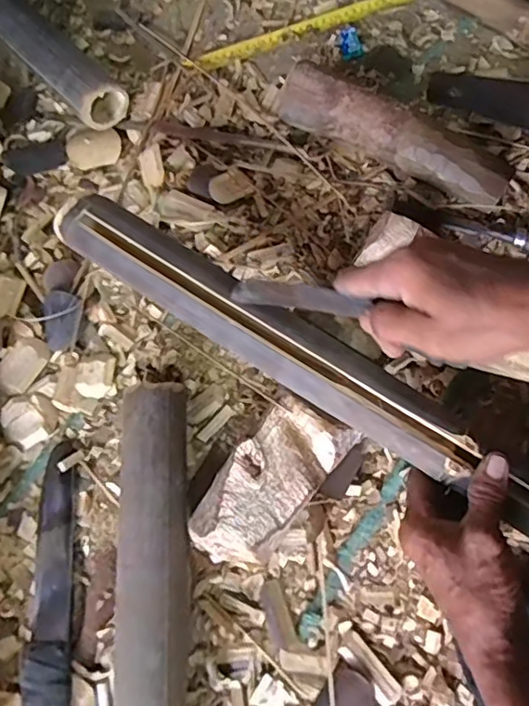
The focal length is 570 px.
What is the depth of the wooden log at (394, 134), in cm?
60.0
